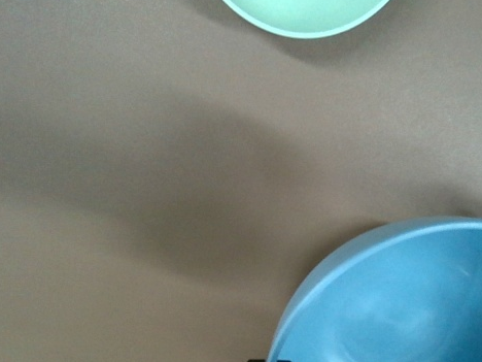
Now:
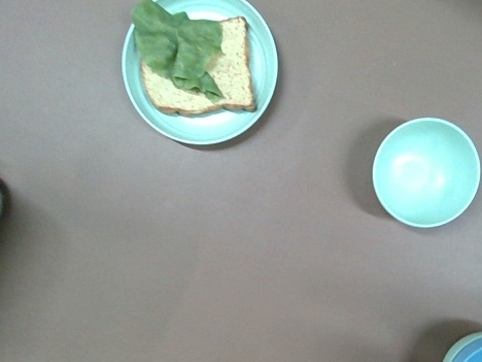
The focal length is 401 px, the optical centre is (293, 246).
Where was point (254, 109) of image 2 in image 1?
out of view
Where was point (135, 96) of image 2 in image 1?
out of view
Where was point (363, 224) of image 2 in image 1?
[196, 40]
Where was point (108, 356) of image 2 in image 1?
out of view
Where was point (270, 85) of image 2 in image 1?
out of view
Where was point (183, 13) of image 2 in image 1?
out of view
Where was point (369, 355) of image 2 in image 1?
[226, 282]
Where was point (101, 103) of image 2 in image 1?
out of view
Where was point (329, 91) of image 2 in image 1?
out of view
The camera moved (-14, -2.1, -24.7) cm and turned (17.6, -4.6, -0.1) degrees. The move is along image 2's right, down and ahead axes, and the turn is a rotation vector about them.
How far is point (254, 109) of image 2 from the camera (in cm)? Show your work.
Match in image 1: out of view, so can't triangulate
Depth ≈ 52.4 cm
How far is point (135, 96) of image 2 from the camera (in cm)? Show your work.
Match in image 1: out of view, so can't triangulate
Depth ≈ 51.7 cm
